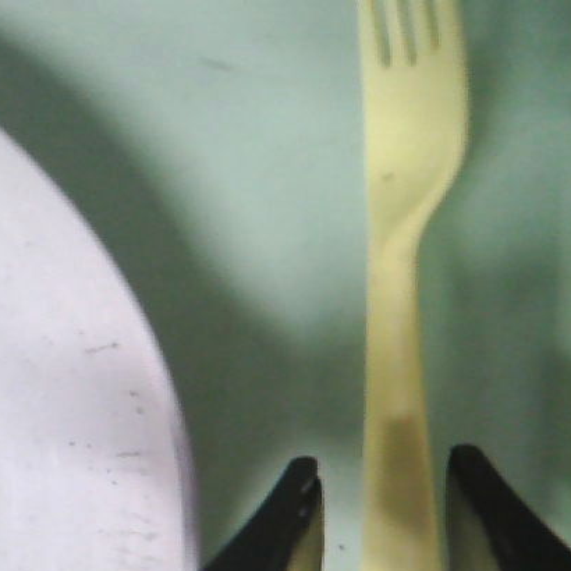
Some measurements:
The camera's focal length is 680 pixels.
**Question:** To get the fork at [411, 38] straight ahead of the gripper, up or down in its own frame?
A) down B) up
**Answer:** B) up

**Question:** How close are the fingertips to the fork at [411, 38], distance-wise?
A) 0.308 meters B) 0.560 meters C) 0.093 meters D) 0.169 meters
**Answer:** C) 0.093 meters

